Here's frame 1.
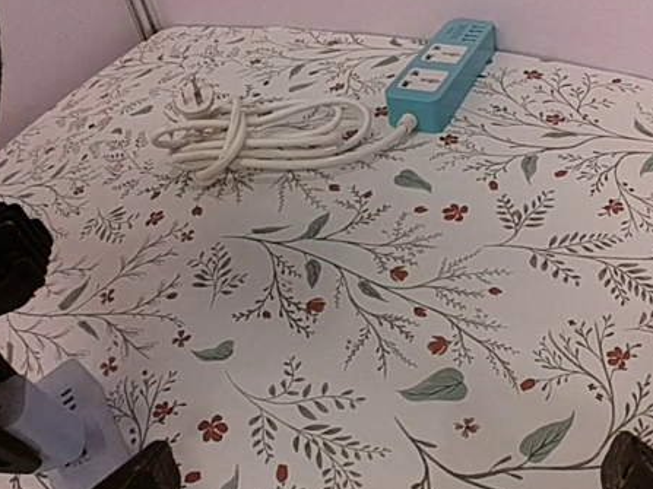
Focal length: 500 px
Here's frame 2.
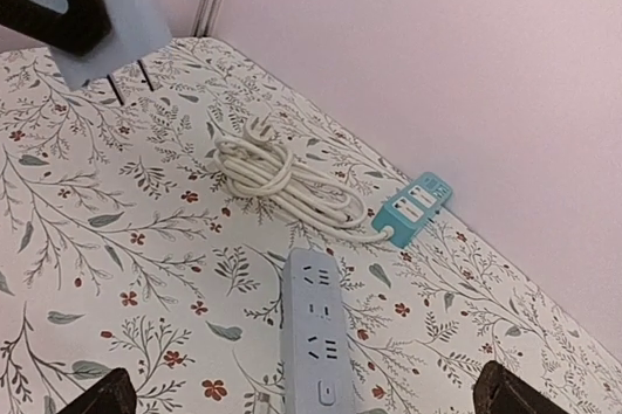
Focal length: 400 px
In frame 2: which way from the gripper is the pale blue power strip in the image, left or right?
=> right
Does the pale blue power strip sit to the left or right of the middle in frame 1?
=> right
